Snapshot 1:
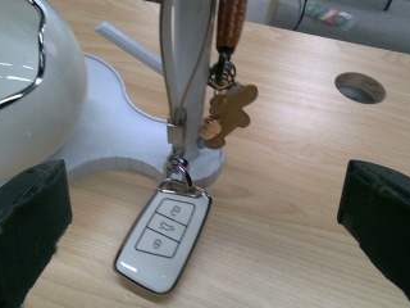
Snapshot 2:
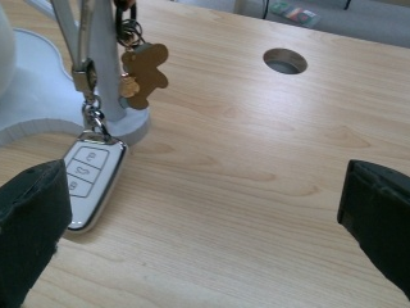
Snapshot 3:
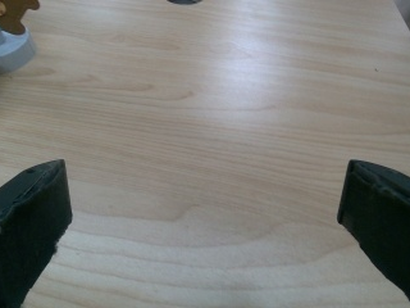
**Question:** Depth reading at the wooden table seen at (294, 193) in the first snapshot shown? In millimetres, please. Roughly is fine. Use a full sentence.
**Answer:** Judging by eye, the wooden table seen at (294, 193) in the first snapshot shown is 216 mm from the camera.

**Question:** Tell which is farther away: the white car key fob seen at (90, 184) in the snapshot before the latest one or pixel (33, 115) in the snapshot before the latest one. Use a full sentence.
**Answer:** From the camera's viewpoint, the farther of the white car key fob seen at (90, 184) in the snapshot before the latest one and pixel (33, 115) in the snapshot before the latest one is pixel (33, 115) in the snapshot before the latest one.

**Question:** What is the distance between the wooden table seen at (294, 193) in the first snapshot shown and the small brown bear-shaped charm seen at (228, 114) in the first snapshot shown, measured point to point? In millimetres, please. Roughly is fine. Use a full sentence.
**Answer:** In the real scene, the wooden table seen at (294, 193) in the first snapshot shown and the small brown bear-shaped charm seen at (228, 114) in the first snapshot shown are separated by 81 mm, point to point.

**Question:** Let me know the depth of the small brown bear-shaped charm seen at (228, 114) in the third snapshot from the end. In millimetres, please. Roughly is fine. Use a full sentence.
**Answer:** Measured from the camera, the small brown bear-shaped charm seen at (228, 114) in the third snapshot from the end is 186 mm away.

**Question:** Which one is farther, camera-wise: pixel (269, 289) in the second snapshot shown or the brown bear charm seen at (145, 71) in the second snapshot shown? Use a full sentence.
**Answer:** Of pixel (269, 289) in the second snapshot shown and the brown bear charm seen at (145, 71) in the second snapshot shown, the more distant from the viewpoint is the brown bear charm seen at (145, 71) in the second snapshot shown.

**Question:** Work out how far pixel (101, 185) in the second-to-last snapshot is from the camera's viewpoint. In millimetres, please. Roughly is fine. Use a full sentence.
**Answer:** The image puts pixel (101, 185) in the second-to-last snapshot at a depth of 173 mm.

